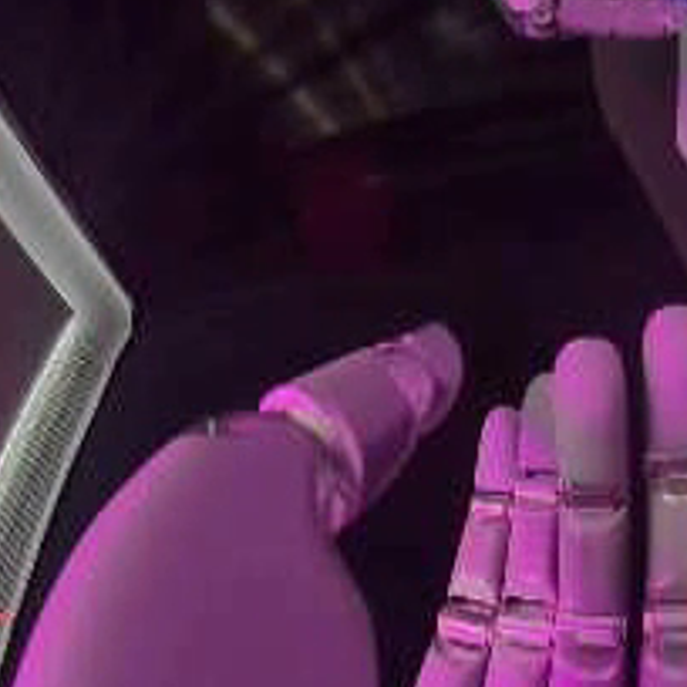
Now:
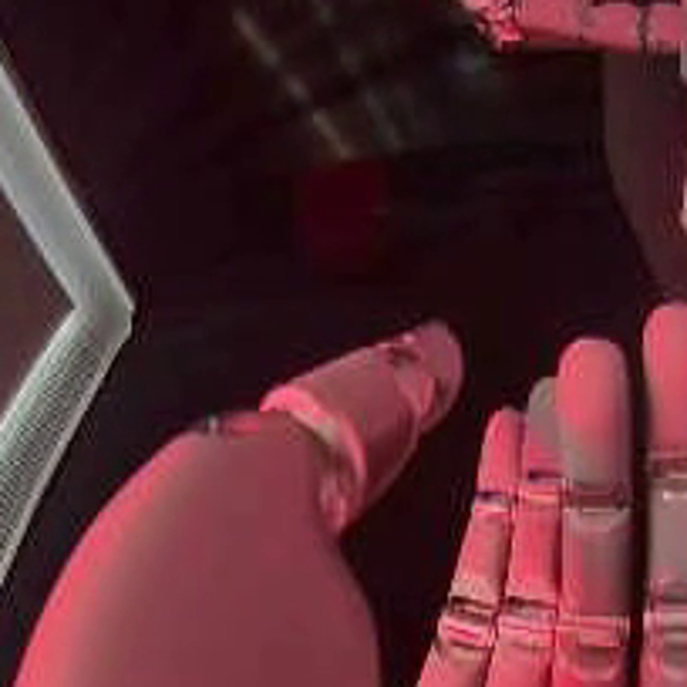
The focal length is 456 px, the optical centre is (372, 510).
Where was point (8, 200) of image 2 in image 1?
out of view
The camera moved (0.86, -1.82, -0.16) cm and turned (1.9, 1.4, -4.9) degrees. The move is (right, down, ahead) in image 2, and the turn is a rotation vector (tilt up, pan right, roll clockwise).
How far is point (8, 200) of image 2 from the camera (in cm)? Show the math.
Match in image 1: out of view, so can't triangulate
Estimated depth: about 107.4 cm
